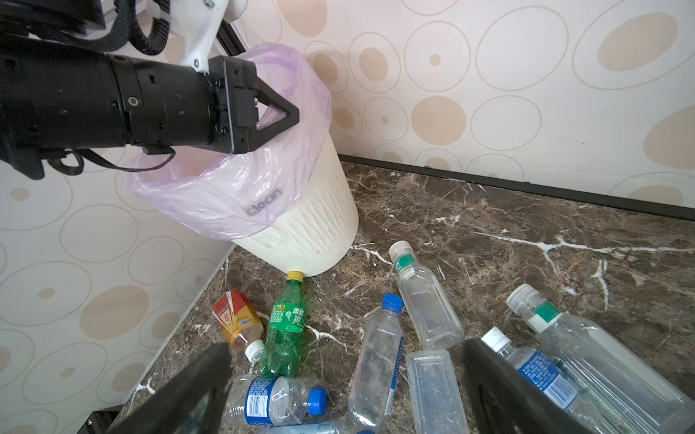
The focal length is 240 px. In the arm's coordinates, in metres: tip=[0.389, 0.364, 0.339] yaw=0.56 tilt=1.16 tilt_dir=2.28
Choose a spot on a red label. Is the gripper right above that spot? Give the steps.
Red label: at (238, 319)
Where the gripper would land: (419, 395)
Gap right in the image ≈ -0.295 m
Gap up in the image ≈ 0.113 m
Image right, in the arm's axes = (cos(yaw), sin(yaw)) = (cos(0.56), sin(0.56)) = (0.847, 0.531)
Image up, in the arm's axes = (-sin(yaw), cos(yaw)) = (-0.531, 0.847)
Move = gap right × image right + gap up × image up = -0.295 × (0.847, 0.531) + 0.113 × (-0.531, 0.847) = (-0.310, -0.061) m
New position = tip + move = (0.389, 0.364) + (-0.310, -0.061) = (0.079, 0.303) m
Distance to move = √((-0.310)² + (-0.061)²) = 0.316 m
Lined up (within 0.02 m)? 0.316 ≥ 0.02, so no
